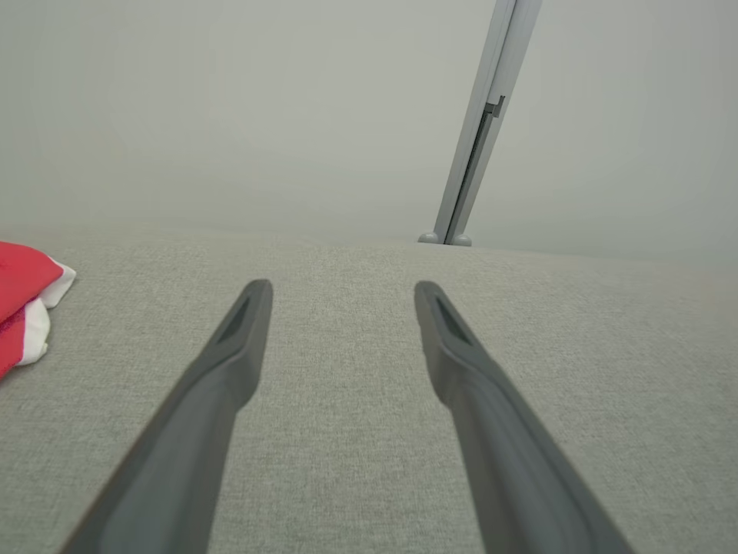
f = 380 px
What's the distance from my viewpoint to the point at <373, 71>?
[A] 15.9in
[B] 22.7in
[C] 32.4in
B
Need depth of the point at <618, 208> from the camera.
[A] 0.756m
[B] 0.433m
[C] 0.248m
A
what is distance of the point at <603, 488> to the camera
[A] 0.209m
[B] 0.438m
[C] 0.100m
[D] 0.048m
A
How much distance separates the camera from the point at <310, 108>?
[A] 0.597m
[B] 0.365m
A
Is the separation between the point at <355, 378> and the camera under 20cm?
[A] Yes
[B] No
B
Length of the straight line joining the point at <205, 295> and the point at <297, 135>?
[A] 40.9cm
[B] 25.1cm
A
